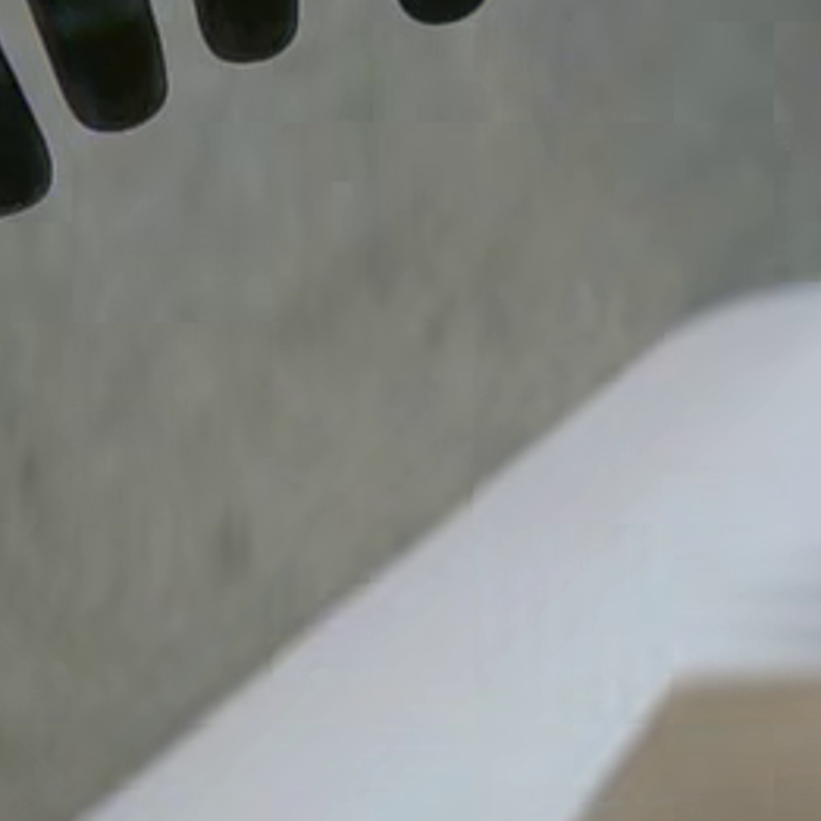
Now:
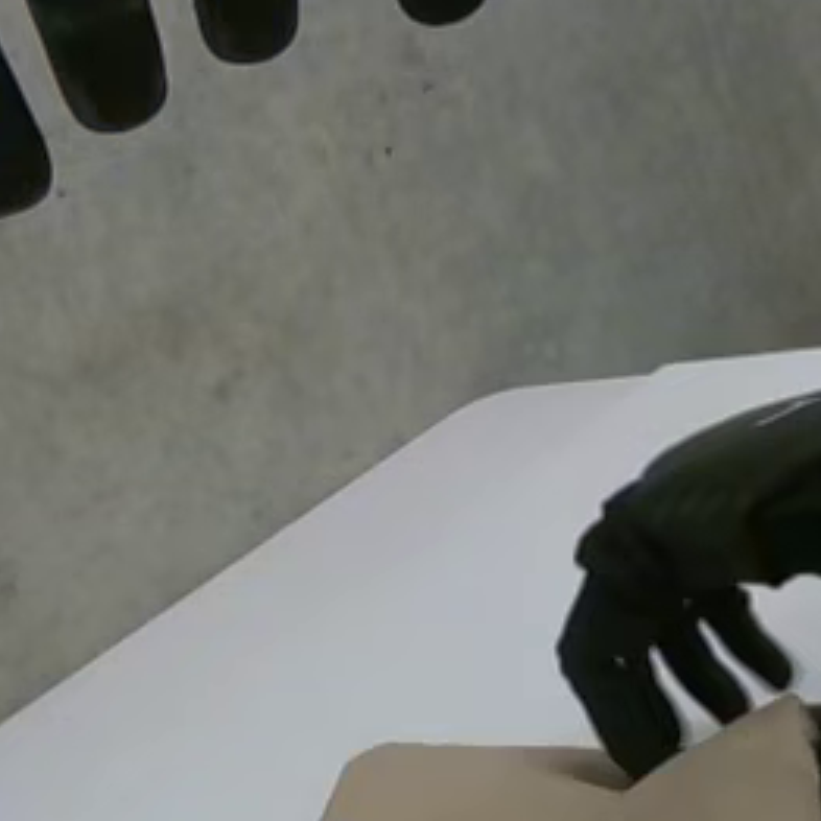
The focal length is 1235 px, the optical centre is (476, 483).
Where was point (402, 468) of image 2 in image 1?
[622, 395]
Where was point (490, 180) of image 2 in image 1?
[684, 87]
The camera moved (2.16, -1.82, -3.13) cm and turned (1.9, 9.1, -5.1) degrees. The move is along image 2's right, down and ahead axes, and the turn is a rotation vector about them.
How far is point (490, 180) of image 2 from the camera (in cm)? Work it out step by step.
In image 1: (684, 87)
Lens distortion: small
Without the rotation = (684, 87) rotated by (-1.9, -9.1, 5.1) degrees = (517, 148)
Disparity in y = 148 - 180 = -32 px
Pixels from centre = 148 - 483 = -335 px
Depth = (focal length · move down - pixels from centre · move ahead) / disparity = (1235 · (-1.82) - (-335) · (-3.13)) / (-32) = (-2247.7 - 1048.55) / (-32) = -3296.25 / (-32) = 103.0 cm
